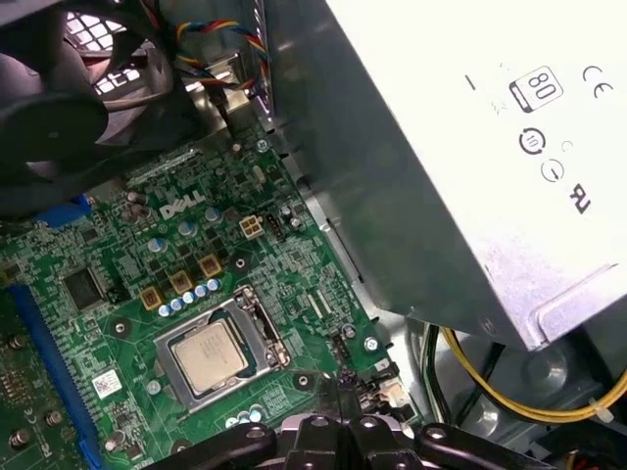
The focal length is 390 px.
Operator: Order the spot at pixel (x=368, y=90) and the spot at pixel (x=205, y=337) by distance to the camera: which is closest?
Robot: It looks like the spot at pixel (x=368, y=90) is nearer.
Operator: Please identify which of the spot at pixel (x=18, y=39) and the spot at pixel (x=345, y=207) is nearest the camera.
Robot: That's the spot at pixel (x=18, y=39).
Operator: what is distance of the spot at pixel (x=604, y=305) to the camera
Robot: Approximately 8.7 cm.
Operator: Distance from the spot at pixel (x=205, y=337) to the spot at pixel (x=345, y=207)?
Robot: It's about 10.5 cm.
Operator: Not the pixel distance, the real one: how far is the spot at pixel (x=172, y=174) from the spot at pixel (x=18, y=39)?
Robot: Just about 12.9 cm.
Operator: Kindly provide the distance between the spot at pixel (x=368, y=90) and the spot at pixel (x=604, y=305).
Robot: Estimated: 7.3 cm.
